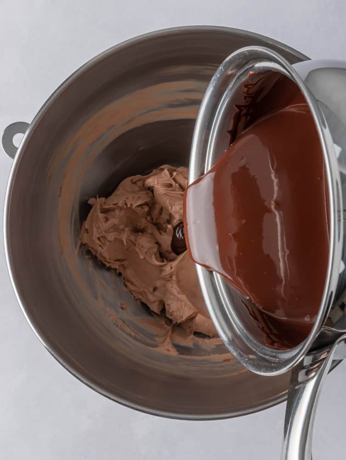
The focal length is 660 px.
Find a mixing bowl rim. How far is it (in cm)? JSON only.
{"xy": [8, 196], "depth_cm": 36.9}
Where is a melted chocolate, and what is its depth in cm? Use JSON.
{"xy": [267, 217], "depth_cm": 32.6}
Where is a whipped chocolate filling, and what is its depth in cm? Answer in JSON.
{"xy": [149, 245], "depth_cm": 42.3}
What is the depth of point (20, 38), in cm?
46.8
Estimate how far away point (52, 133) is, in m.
0.378
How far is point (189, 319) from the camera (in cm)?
42.5
